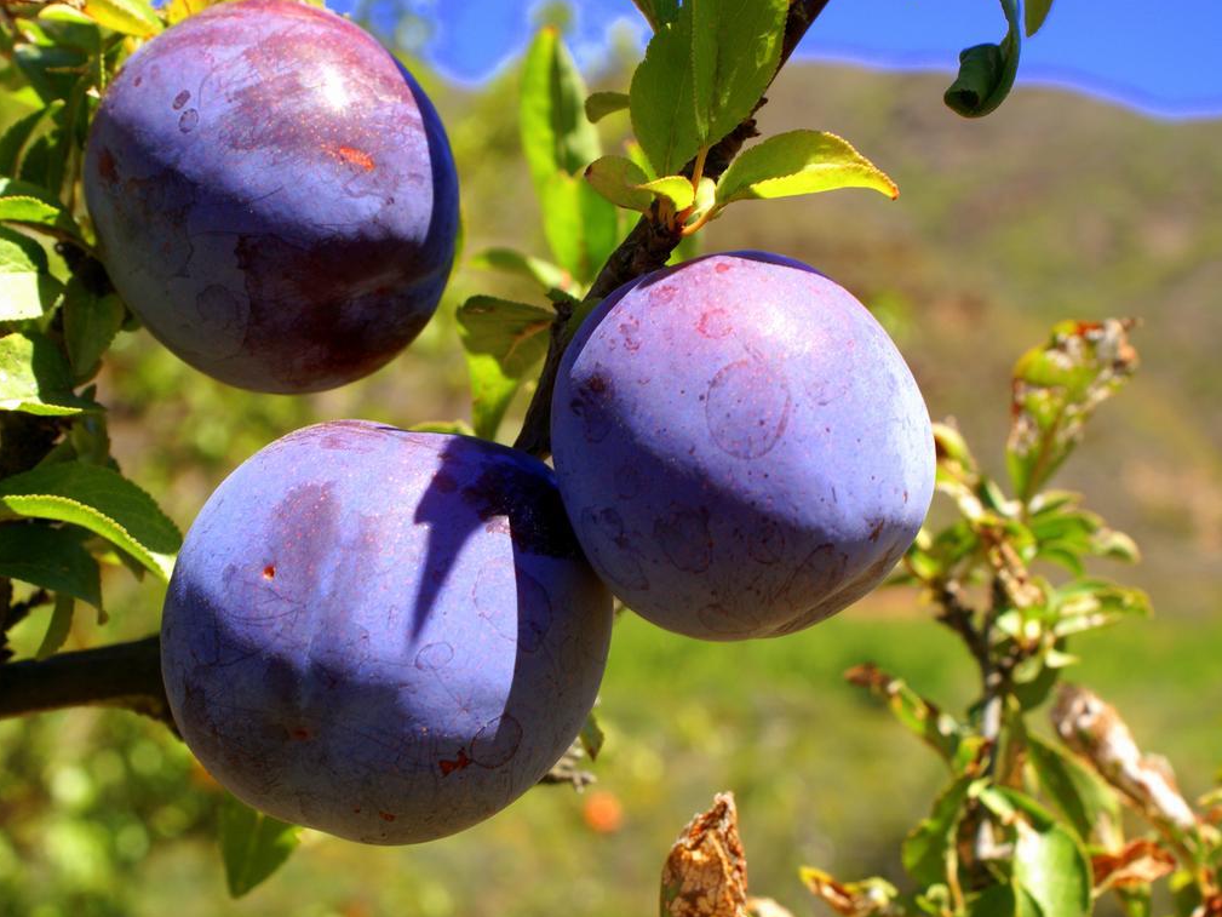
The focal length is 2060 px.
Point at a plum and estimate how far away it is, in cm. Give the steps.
Position in the image: (384, 630)
Endpoints: (161, 654), (611, 605)
Apparent size = √((611 - 161)² + (654 - 605)²) = 453 px
Physical size ≈ 5.1 cm
Distance = focal length × physical size / apparent size = 2060 × 5.1 / 453 = 23.2 cm
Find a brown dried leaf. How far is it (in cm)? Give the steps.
Position in the image: (1120, 757)
Endpoints: (1059, 693), (1193, 832)
Apparent size = √((1193 - 1059)² + (832 - 693)²) = 193 px
Physical size ≈ 3.0 cm
Distance = focal length × physical size / apparent size = 2060 × 3.0 / 193 = 32.0 cm
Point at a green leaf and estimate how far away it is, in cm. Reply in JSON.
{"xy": [84, 509], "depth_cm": 24.6}
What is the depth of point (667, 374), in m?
0.224
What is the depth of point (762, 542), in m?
0.225
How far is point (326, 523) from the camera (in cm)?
23.1
